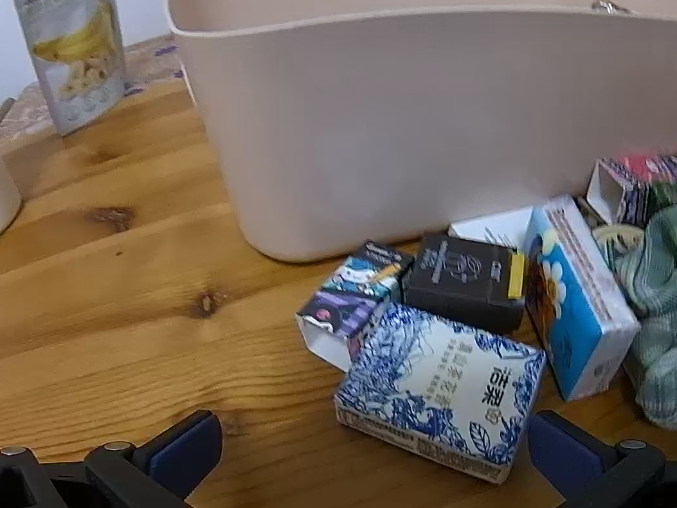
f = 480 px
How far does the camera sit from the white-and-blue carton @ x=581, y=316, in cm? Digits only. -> 15.4
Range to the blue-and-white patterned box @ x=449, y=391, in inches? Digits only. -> 6.2
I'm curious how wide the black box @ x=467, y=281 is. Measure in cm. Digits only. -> 4.3
